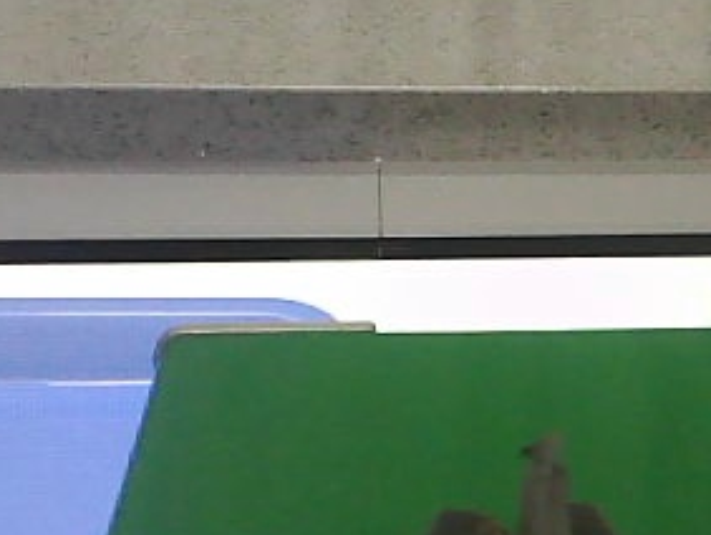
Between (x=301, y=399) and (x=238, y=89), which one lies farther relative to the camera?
(x=238, y=89)

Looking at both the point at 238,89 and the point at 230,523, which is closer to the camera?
the point at 230,523

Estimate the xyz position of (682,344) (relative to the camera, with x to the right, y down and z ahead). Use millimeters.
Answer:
(121, 28, 447)

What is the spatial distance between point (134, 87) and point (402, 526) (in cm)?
30.2

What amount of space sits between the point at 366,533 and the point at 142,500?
0.229 feet

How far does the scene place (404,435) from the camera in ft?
1.34

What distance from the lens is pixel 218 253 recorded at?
0.65m

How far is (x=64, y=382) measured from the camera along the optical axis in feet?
1.80

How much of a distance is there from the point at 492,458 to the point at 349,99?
0.818 feet

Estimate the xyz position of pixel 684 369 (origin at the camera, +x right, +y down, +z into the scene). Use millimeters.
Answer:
(118, 37, 433)

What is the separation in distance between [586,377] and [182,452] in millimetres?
140

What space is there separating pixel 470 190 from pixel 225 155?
12.1cm

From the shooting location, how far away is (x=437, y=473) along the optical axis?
392 mm

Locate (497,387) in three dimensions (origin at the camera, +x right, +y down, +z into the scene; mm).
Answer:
(50, 42, 431)

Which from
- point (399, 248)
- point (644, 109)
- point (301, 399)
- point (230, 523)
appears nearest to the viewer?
point (230, 523)

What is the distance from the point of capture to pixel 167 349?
45.5 centimetres

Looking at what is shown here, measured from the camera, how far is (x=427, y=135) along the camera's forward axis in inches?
23.81

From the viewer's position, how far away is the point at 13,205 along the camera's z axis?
2.102 feet

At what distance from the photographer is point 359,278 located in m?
0.62

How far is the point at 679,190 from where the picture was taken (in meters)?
0.61

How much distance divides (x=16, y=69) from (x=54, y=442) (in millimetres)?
197

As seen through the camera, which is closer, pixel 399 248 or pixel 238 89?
pixel 238 89

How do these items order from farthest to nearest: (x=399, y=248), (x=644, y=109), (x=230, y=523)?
(x=399, y=248)
(x=644, y=109)
(x=230, y=523)
